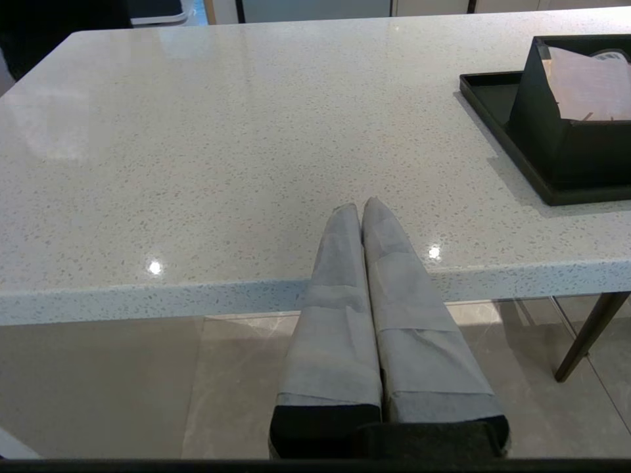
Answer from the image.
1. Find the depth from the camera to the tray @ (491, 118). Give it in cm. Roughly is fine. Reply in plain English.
The distance between the lens and the tray @ (491, 118) is 46 centimeters.
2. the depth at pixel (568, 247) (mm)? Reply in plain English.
Pixel (568, 247) appears at a camera distance of 333 millimeters.
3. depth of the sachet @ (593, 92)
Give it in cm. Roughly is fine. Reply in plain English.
From where the picture was taken, the sachet @ (593, 92) is about 37 centimeters away.
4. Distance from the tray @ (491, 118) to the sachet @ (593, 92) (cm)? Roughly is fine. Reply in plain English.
The 3D distance between the sachet @ (593, 92) and the tray @ (491, 118) comes to 10 centimeters.
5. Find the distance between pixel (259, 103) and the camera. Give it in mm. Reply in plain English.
Pixel (259, 103) is at a depth of 523 millimeters.
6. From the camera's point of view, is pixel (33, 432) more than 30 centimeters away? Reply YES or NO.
YES.
